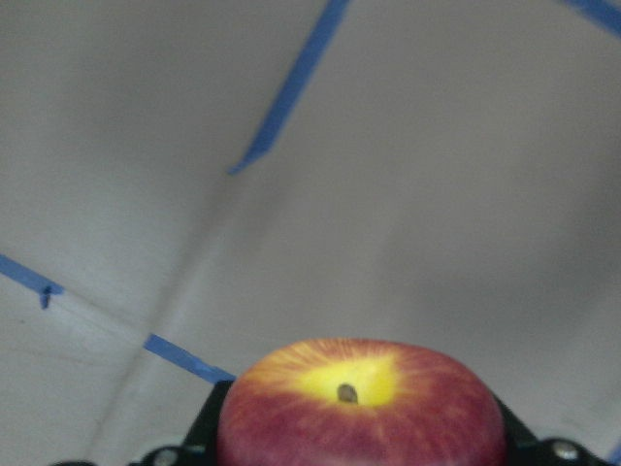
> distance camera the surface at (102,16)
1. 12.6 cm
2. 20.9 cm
2.
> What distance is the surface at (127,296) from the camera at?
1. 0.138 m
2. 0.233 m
2.
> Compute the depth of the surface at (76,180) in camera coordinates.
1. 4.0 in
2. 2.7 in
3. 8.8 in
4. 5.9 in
3.
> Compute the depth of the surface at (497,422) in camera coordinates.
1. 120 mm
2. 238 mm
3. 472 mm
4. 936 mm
1.
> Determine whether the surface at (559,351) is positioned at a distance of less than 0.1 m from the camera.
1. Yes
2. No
2.
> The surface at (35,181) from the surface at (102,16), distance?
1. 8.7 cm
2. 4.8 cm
1.
